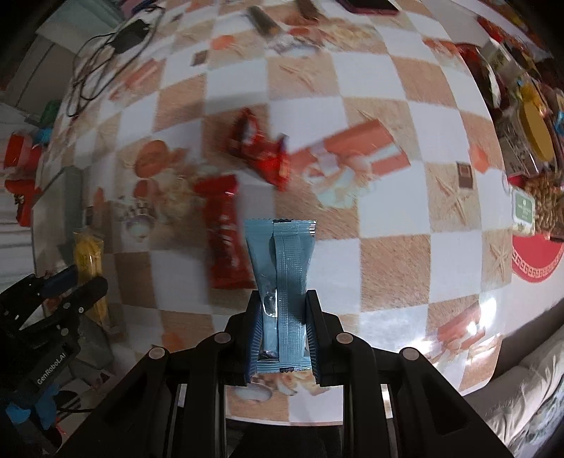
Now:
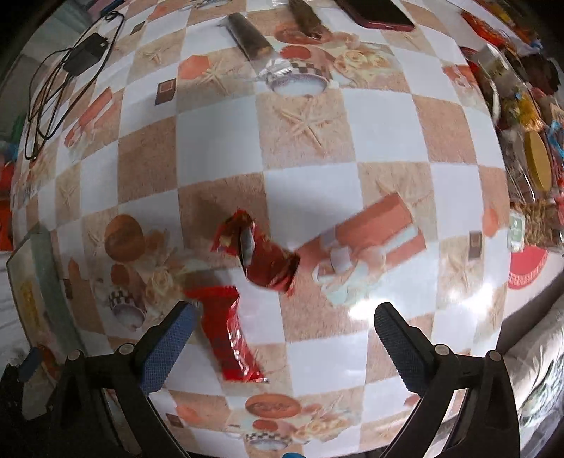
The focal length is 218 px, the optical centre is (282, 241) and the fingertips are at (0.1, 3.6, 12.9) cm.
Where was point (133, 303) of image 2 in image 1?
[147, 212]
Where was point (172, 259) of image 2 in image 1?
[189, 168]
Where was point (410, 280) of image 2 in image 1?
[398, 192]
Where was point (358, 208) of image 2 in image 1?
[343, 127]
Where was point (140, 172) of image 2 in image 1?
[174, 110]
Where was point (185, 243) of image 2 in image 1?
[202, 154]
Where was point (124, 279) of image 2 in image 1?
[144, 192]
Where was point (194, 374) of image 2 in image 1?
[186, 290]
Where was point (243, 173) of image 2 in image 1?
[252, 104]
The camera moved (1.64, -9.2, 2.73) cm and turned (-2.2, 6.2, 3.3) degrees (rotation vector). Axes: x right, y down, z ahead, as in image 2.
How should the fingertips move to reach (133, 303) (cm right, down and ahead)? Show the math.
Same point in image 1: (147, 212)
Lens distortion: too large to triangulate
Depth by eye: about 15.3 cm
Right of the camera: about -13.1 cm
Down from the camera: about 5.5 cm
Offset = (right, down, depth) - fingertips = (-13.1, 5.5, 15.3) - (0.1, 3.6, 12.9) = (-13.2, 1.9, 2.4) cm
Would the fingertips close on that exact spot? no
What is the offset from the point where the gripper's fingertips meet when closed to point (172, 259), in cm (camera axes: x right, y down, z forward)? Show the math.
Same point in image 1: (189, 168)
Lens distortion: too large to triangulate
Depth by eye: about 14.8 cm
Right of the camera: about -8.2 cm
Down from the camera: about 1.4 cm
Offset = (right, down, depth) - fingertips = (-8.2, 1.4, 14.8) - (0.1, 3.6, 12.9) = (-8.3, -2.2, 1.9) cm
Would the fingertips close on that exact spot? no
